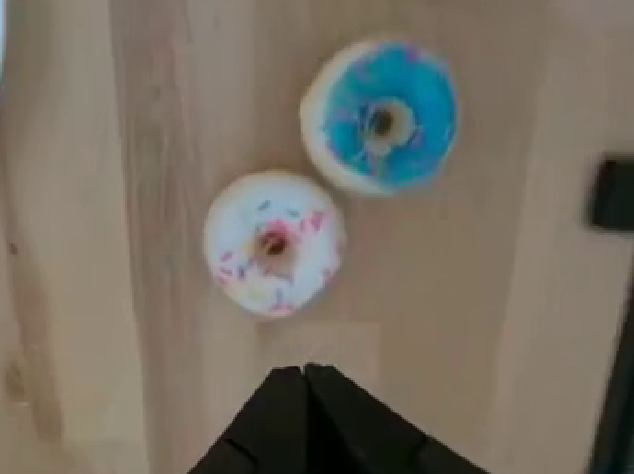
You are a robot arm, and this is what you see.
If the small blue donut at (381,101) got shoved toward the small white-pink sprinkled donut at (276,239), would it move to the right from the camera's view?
no
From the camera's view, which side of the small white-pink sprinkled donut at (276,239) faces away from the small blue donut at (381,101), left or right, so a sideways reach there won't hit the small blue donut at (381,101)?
left
